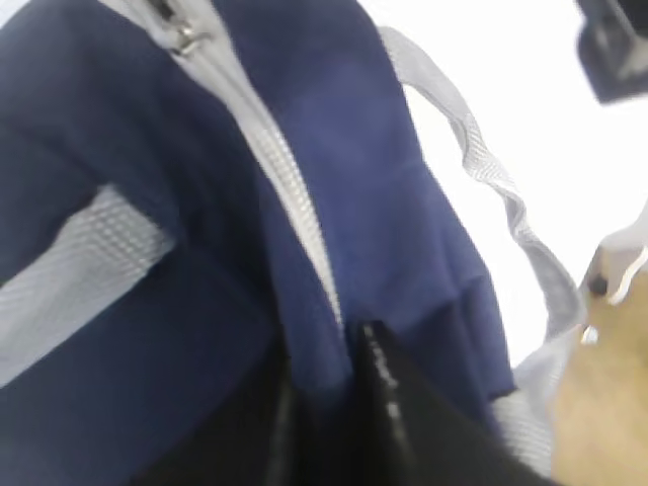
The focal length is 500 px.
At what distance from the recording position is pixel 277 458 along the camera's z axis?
6.7cm

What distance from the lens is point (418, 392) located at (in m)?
0.085

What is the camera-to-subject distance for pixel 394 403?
0.082m

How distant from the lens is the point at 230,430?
0.240ft

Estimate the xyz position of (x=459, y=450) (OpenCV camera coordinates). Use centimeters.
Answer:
(1.8, 3.0, 6.8)

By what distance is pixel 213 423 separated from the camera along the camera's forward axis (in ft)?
0.247

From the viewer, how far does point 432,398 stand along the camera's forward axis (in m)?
0.083

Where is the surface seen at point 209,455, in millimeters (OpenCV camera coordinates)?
(-15, 30, 67)

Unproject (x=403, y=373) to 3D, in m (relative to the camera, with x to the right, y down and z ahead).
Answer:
(0.014, 0.027, 0.091)

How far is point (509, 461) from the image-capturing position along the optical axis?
0.066 m

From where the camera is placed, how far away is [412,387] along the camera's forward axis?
87 millimetres

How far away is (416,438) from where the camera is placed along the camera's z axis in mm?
71
